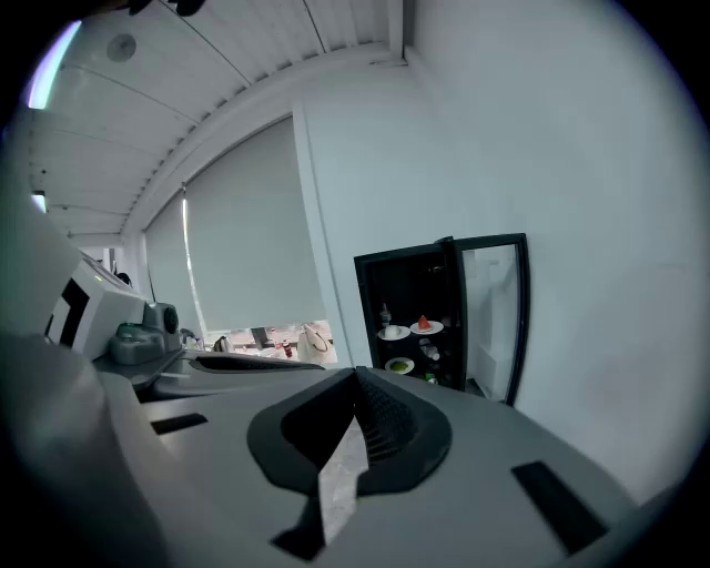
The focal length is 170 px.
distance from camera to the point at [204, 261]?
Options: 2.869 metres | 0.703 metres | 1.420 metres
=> 1.420 metres
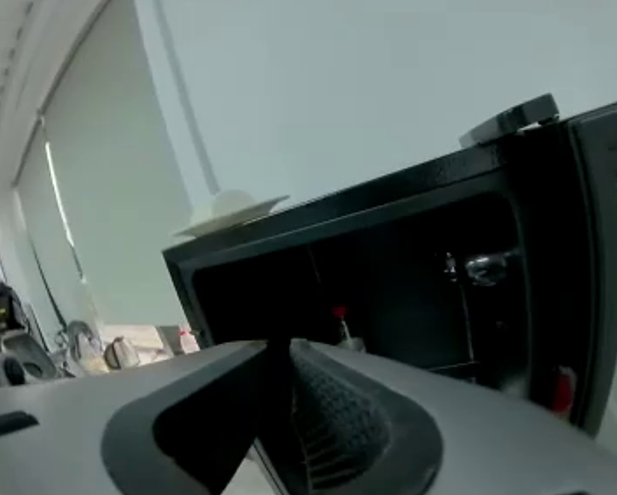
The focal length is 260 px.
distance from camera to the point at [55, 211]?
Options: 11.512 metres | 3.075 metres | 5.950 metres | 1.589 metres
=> 1.589 metres
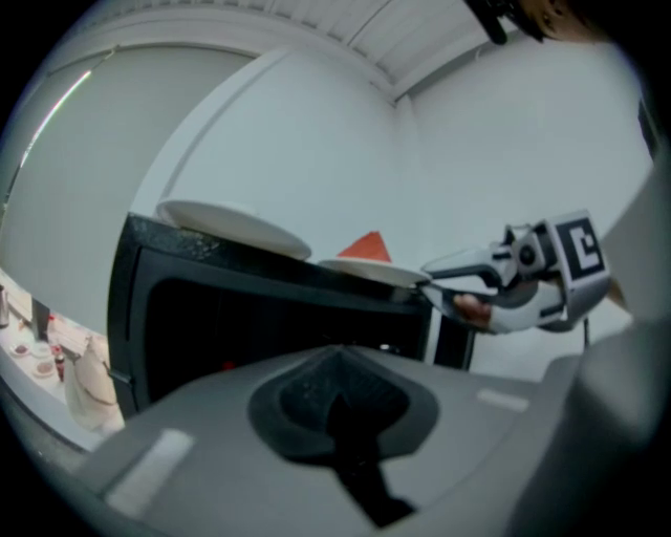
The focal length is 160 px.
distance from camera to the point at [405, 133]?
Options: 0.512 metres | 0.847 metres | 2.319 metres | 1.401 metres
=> 0.847 metres
